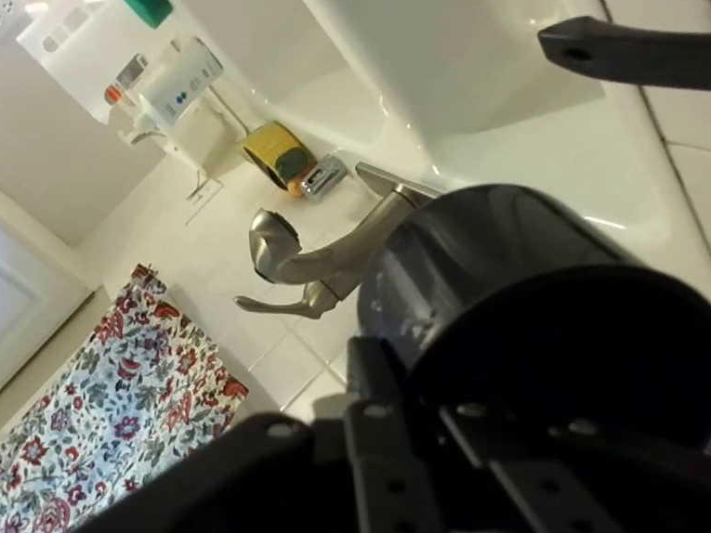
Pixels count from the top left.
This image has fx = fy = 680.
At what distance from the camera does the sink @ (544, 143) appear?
65.0cm
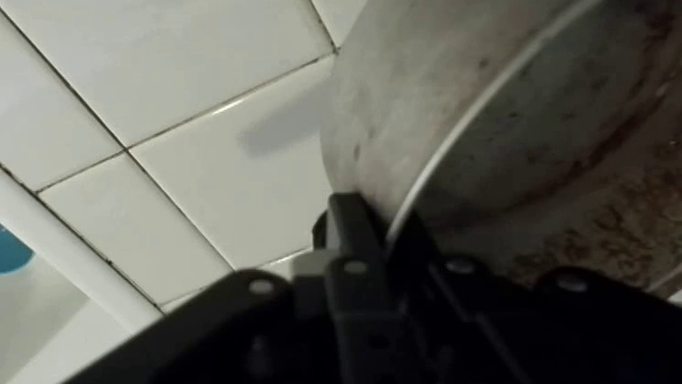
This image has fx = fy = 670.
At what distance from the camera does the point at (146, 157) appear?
31.8cm
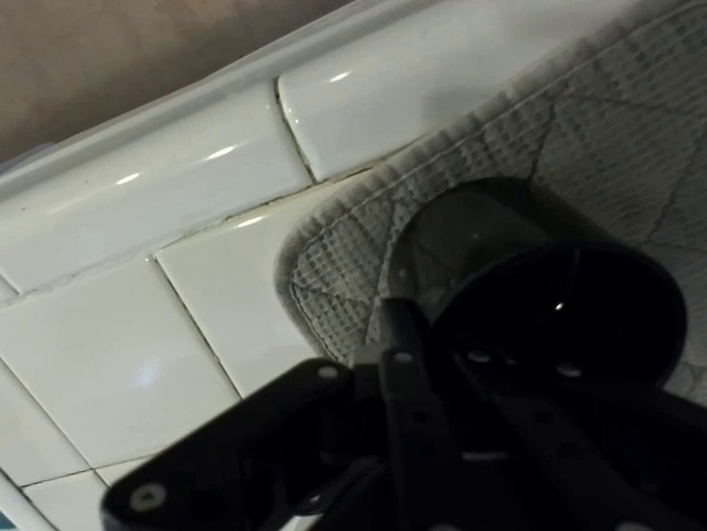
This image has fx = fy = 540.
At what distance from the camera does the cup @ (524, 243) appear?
14.8cm
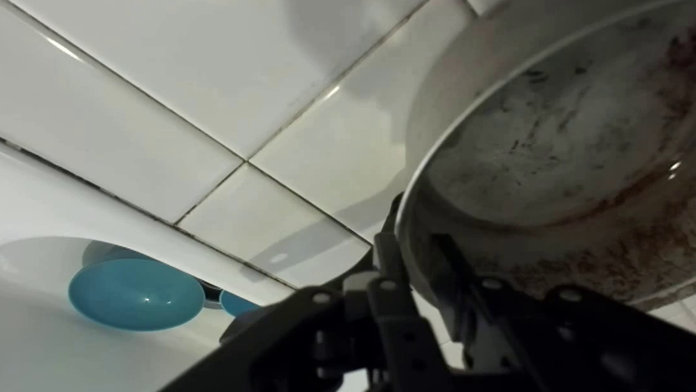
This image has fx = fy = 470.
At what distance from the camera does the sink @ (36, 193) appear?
20.6cm
